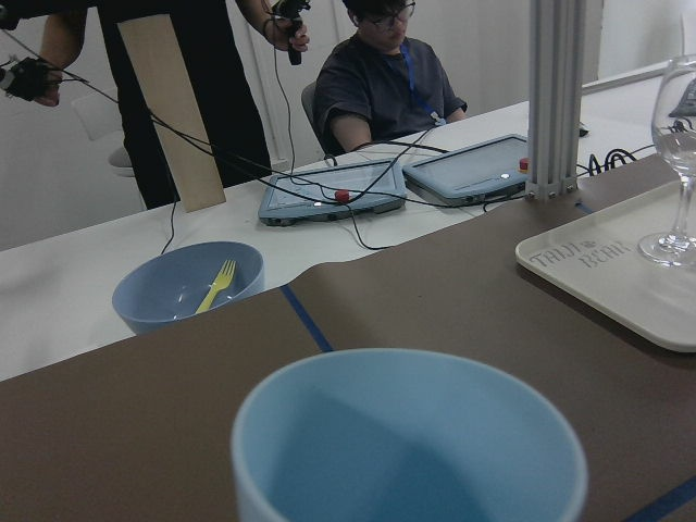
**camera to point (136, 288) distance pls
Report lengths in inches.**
roughly 26.5 inches

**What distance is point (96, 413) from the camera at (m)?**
roughly 0.453 meters

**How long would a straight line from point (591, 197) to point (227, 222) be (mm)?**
roughly 674 millimeters

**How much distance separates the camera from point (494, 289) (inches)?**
roughly 20.9 inches

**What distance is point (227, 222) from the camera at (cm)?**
roughly 103.4 centimeters

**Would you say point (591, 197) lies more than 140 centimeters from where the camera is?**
no

